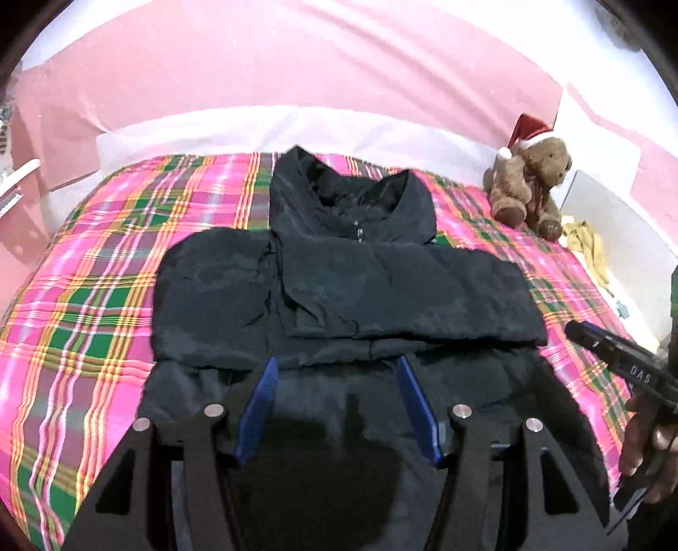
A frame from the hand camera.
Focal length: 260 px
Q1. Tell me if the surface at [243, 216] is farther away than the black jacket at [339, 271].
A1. Yep.

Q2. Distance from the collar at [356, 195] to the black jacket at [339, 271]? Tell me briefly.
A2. About 12.0 inches, straight-line.

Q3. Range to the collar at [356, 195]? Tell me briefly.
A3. Looks like 19.5 inches.

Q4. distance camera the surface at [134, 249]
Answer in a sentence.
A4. It's roughly 12.6 inches from the lens.

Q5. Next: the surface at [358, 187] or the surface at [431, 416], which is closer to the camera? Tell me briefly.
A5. The surface at [431, 416], by the look of it.

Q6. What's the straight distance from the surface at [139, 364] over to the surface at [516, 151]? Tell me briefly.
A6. 42.7 inches

